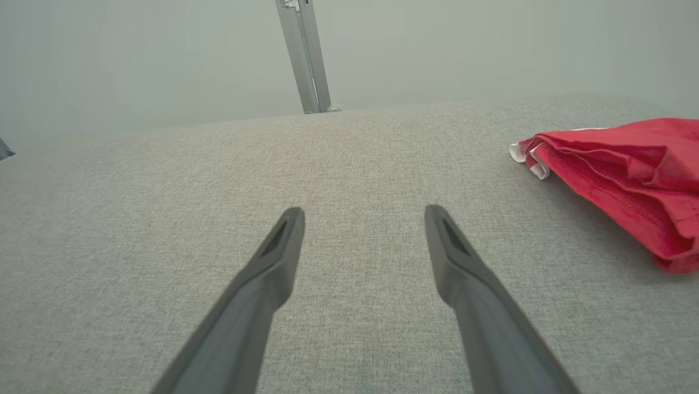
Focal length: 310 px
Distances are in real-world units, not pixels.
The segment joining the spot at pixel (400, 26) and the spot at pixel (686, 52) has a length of 61 cm.
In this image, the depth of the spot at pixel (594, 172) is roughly 19 cm.
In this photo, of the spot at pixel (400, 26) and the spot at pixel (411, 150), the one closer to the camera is the spot at pixel (411, 150).
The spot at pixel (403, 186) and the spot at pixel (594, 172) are 13 cm apart.
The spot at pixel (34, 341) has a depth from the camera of 20 cm.
